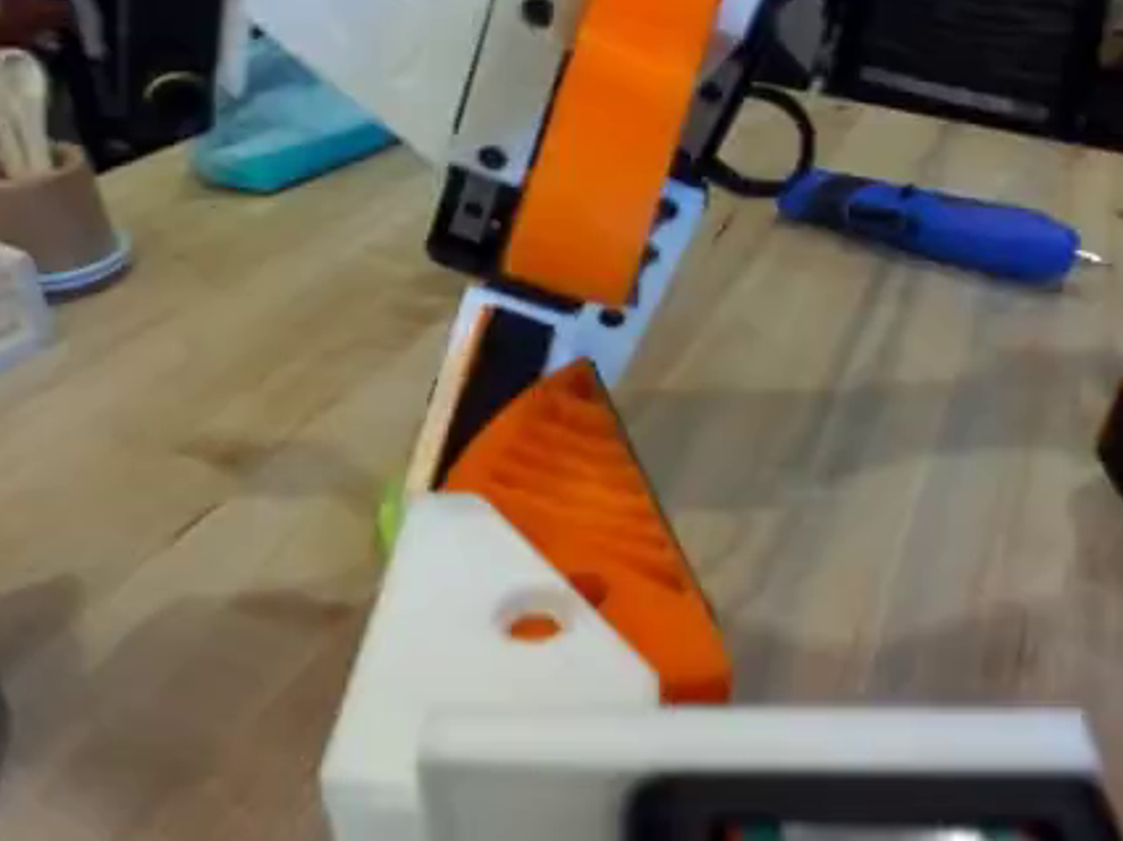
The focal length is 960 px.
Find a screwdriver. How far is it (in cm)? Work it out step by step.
Location: (995, 238)
Endpoints: (782, 196), (1102, 260)
Apparent size = √((1102 − 782)² + (260 − 196)²) = 326 px
Actual size ≈ 22.8 cm
Depth = focal length × actual size ÷ apparent size = 960 × 22.8 ÷ 326 = 67.1 cm
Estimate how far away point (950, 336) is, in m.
0.583
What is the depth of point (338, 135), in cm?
70.2
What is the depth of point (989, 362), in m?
0.560
